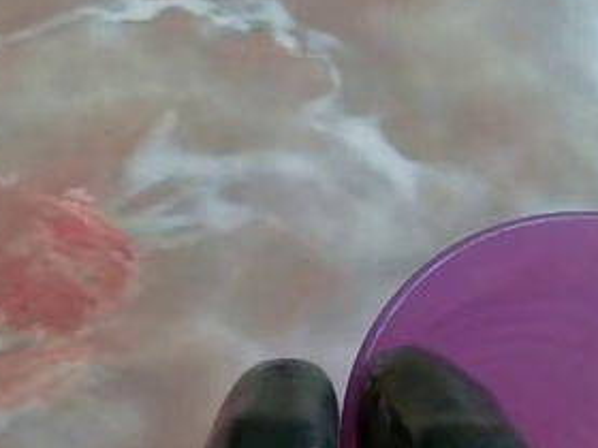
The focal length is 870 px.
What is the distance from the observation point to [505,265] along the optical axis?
124 millimetres

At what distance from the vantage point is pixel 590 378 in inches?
5.13

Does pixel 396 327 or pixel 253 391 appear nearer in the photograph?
pixel 253 391

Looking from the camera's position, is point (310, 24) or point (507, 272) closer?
point (507, 272)

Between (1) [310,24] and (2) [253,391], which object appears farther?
(1) [310,24]

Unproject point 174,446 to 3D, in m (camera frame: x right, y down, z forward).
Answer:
(-0.027, 0.048, 0.182)

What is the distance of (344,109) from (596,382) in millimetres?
138

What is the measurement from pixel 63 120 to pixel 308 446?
7.31 inches

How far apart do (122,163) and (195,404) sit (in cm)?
7.3

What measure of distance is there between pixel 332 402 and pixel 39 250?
0.468ft

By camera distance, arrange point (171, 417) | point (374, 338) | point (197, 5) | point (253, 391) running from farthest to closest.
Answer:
point (197, 5) > point (171, 417) > point (374, 338) > point (253, 391)

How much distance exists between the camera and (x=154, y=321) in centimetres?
20.2

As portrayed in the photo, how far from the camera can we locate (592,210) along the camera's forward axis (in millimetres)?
239

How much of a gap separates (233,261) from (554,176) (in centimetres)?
9.4

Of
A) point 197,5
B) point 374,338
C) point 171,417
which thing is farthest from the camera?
point 197,5

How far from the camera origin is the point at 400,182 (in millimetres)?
237

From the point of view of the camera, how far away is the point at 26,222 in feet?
0.709

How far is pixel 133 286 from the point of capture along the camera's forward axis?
0.679ft

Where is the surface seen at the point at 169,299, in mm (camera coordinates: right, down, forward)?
(-31, 18, 206)

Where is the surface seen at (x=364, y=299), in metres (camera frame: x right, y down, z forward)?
(0.016, 0.019, 0.211)

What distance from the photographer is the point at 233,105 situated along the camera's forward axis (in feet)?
0.818

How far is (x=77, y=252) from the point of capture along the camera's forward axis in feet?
0.695

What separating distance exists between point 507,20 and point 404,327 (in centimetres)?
19.1
